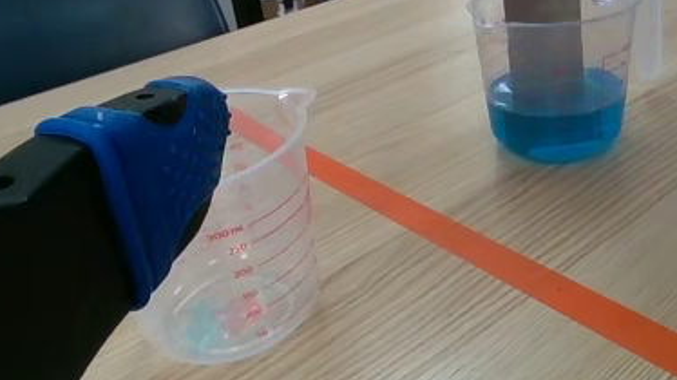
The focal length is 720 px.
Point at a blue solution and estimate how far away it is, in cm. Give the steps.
Position in the image: (549, 122)
Edges: (490, 121), (622, 112)
Size in the image = √((622 − 490)² + (121 − 112)²) = 132 px
True size ≈ 7.4 cm
Distance = focal length × true size / size in the image = 720 × 7.4 / 132 = 40.4 cm
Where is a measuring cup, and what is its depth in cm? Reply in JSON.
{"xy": [553, 76], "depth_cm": 37.6}
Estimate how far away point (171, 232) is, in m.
0.102
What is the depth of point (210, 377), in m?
0.278
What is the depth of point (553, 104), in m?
0.384
